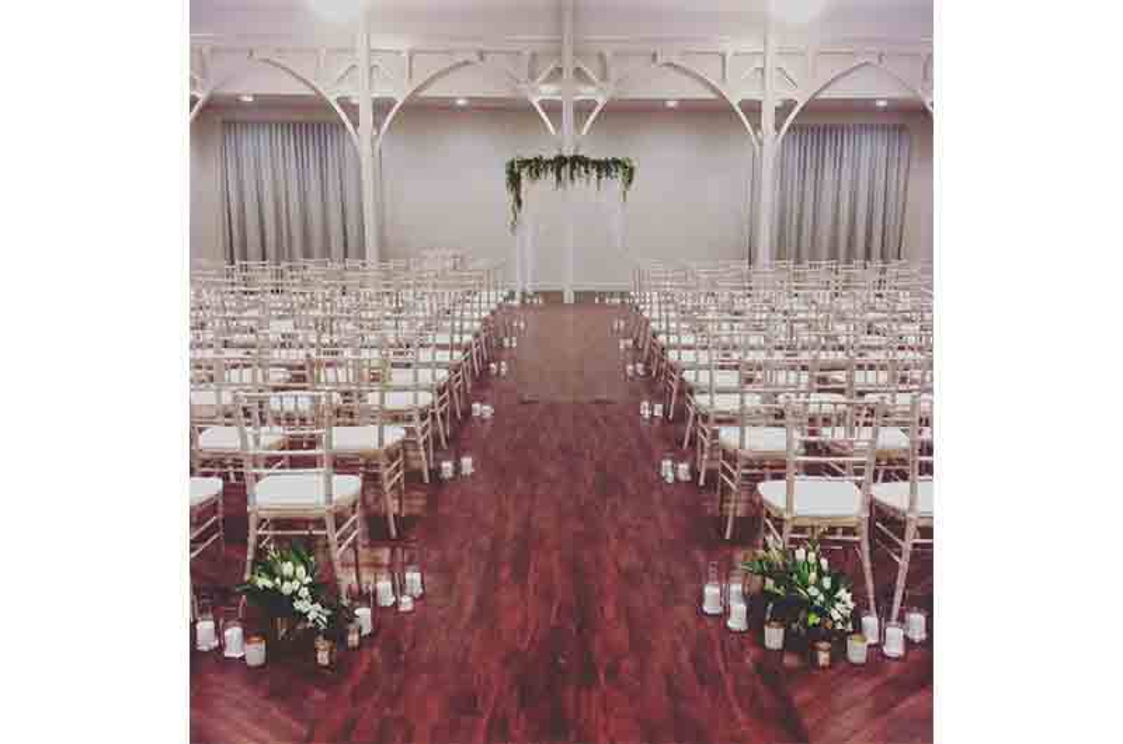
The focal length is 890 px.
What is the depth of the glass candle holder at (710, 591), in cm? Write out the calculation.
Edge pixels: (712, 561), (712, 616)
True size ≈ 24.4 cm
Size in the image = 616 − 561 = 55 px
Depth = focal length × true size / size in the image = 890 × 24.4 / 55 = 394.8 cm
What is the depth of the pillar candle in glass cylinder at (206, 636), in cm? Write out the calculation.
Edge pixels: (206, 616), (207, 651)
True size ≈ 14.7 cm
Size in the image = √((207 − 206)² + (651 − 616)²) = 35 px
Depth = focal length × true size / size in the image = 890 × 14.7 / 35 = 373.8 cm
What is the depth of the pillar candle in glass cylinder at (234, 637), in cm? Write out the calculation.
Edge pixels: (233, 620), (233, 659)
True size ≈ 15.9 cm
Size in the image = 659 − 620 = 39 px
Depth = focal length × true size / size in the image = 890 × 15.9 / 39 = 362.8 cm
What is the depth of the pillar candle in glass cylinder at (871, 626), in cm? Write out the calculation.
Edge pixels: (870, 611), (870, 646)
True size ≈ 14.8 cm
Size in the image = 646 − 611 = 35 px
Depth = focal length × true size / size in the image = 890 × 14.8 / 35 = 376.3 cm
